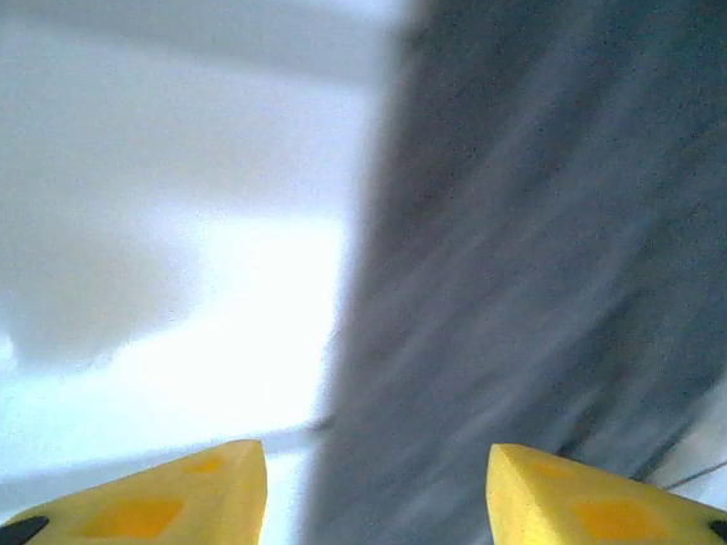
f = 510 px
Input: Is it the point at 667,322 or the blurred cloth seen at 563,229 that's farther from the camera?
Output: the point at 667,322
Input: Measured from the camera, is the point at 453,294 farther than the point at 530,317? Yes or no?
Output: no
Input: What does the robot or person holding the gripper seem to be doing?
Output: It may be moving toward or handling the dark grey fabric-like material, but the task isn't clear.
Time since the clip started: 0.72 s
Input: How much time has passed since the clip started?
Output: 0.72 seconds
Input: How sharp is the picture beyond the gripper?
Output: Very blurry, with an overexposed bright patch
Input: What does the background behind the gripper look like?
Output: It is a bright white surface next to a large dark grey area that looks like fabric.
